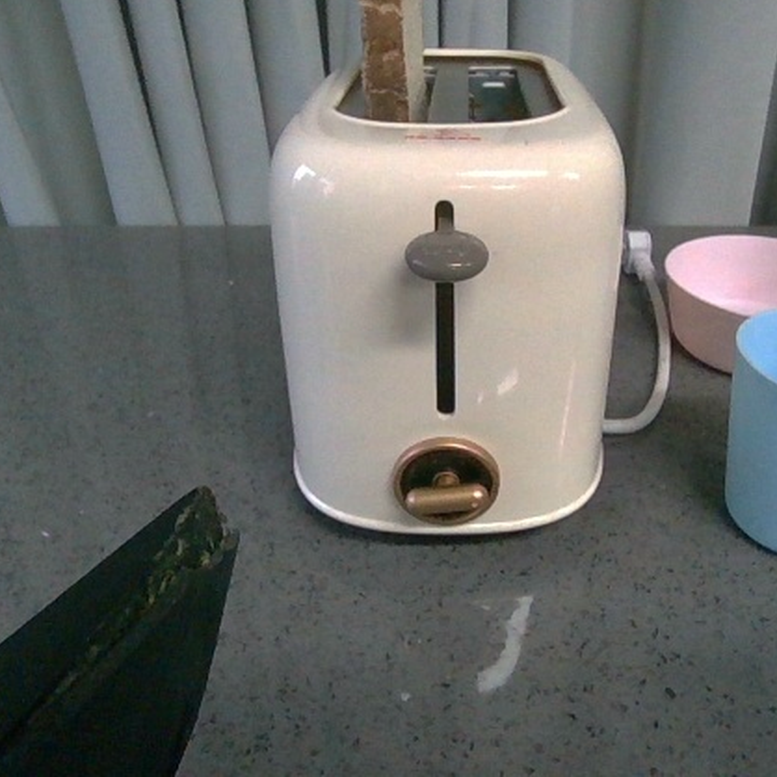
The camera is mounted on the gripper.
I'm curious how wide the toaster is. (Unit: m) Leave out the unit.
Answer: 0.117
Distance of the toaster from the lens in m? Leave out the unit.
Answer: 0.211
